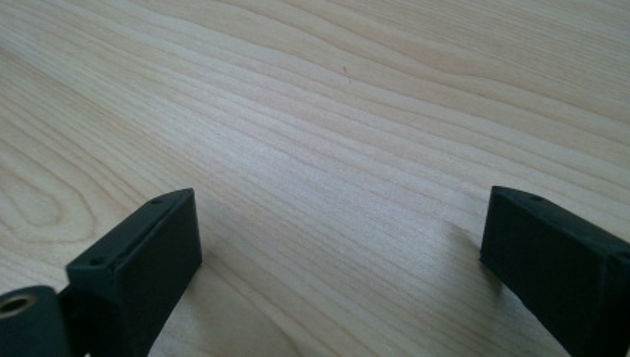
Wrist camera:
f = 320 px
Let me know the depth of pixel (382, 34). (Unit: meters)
0.149m
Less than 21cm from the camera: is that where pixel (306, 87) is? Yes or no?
Yes
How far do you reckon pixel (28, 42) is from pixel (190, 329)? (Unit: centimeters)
16.3cm
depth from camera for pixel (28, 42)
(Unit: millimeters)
159mm
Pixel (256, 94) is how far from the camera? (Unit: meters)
0.140m
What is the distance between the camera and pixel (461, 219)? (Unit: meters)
0.117m
